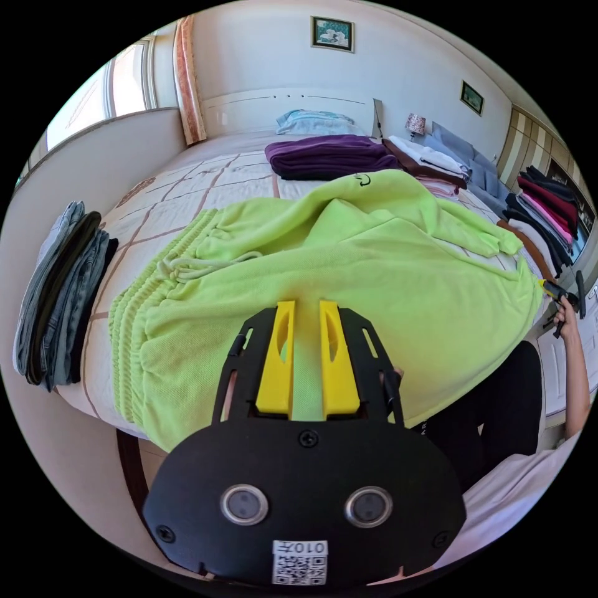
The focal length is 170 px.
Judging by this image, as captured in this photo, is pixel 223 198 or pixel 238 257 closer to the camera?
pixel 238 257

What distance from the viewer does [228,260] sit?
0.705ft

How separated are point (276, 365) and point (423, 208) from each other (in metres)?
0.413

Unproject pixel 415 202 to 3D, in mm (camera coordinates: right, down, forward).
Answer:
(239, -213, 281)

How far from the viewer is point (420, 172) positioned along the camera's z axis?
408 mm

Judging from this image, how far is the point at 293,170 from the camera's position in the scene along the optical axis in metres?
0.394

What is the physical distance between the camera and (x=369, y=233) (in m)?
0.205

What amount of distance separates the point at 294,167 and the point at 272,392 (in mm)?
525

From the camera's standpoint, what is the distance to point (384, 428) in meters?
0.047

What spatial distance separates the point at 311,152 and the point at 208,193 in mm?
308

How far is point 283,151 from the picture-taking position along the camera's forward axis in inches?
14.75

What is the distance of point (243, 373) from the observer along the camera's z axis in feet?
0.240

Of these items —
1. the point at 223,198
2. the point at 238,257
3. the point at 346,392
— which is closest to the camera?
the point at 346,392

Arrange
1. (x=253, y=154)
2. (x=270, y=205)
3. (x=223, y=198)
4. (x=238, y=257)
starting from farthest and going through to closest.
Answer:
1. (x=253, y=154)
2. (x=223, y=198)
3. (x=270, y=205)
4. (x=238, y=257)

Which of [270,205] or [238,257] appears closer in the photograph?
[238,257]

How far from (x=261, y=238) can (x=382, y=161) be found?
0.522 metres

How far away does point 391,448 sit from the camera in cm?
4.1

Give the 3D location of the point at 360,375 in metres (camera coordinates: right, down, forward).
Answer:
(0.027, 0.032, 0.073)

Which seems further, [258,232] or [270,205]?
[270,205]

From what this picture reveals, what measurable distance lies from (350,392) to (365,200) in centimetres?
30.0

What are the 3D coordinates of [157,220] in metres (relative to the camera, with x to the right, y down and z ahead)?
(-0.386, -0.226, 0.341)

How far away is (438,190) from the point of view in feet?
1.547

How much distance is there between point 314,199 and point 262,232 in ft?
0.301
